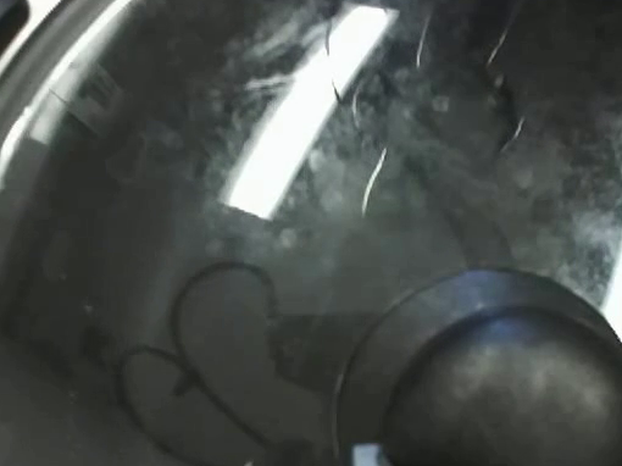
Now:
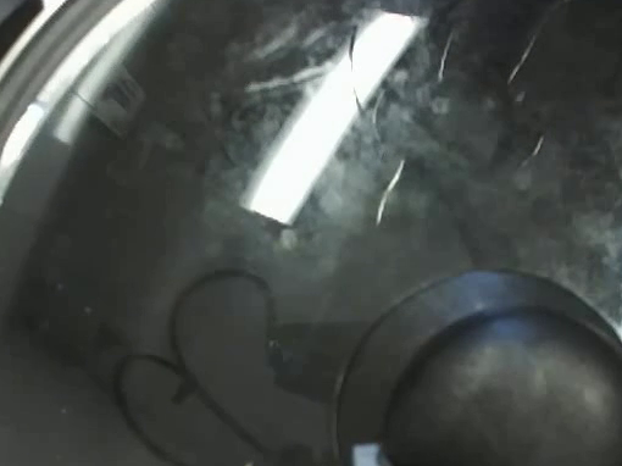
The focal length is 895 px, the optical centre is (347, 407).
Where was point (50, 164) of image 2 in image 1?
[30, 163]
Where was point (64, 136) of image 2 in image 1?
[40, 135]
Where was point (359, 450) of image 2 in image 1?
moved
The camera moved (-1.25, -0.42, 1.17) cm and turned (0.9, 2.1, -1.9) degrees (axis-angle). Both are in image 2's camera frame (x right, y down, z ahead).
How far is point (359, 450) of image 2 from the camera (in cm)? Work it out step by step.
In image 1: it moved, so can't triangulate
Depth ≈ 16.3 cm
